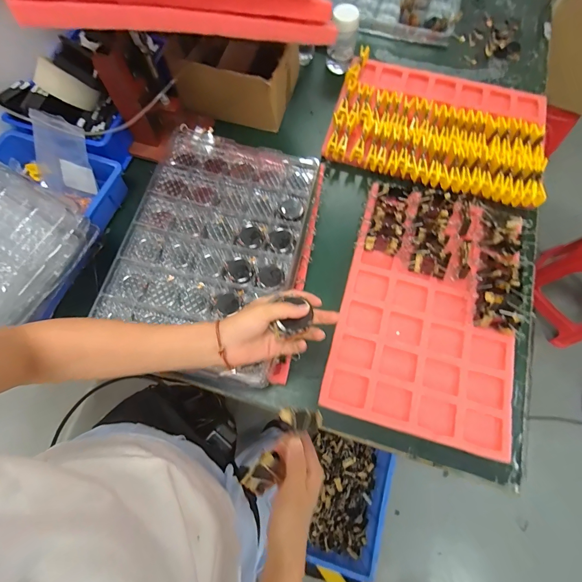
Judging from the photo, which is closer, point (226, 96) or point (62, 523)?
point (62, 523)

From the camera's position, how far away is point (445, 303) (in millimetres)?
641

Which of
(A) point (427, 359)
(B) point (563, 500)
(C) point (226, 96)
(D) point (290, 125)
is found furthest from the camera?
(B) point (563, 500)

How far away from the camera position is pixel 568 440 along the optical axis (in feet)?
4.413

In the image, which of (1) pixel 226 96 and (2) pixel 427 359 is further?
(1) pixel 226 96

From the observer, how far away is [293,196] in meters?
0.631

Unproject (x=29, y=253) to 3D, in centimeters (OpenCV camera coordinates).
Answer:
(-36.7, -5.3, 45.7)

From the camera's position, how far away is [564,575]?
3.792 feet

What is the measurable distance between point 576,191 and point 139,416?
1869mm

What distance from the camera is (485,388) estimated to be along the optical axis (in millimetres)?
585

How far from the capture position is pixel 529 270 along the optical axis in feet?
2.222

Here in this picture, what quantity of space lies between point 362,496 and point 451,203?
103.2 centimetres

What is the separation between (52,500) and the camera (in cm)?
21.8

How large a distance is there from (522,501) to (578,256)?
95.4cm

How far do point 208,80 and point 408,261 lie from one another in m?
0.582

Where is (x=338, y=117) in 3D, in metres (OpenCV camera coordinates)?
(0.114, -0.412, 0.776)

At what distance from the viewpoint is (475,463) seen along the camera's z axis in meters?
0.561

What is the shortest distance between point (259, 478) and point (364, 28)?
1.169 meters

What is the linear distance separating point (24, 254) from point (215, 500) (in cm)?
42.0

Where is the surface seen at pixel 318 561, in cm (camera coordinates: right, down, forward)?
(9.3, 90.3, 108.9)

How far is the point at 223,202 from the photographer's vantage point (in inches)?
24.84

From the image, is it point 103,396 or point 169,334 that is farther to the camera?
point 103,396

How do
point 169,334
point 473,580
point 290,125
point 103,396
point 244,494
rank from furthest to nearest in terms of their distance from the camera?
point 473,580 > point 290,125 > point 103,396 > point 244,494 > point 169,334
